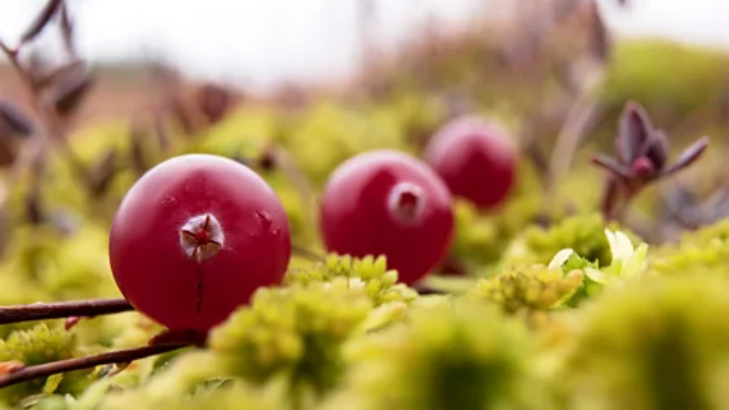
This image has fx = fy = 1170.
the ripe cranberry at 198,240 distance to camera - 8.0 cm.
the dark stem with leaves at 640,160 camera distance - 11.0 cm.
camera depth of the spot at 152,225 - 8.1 cm.
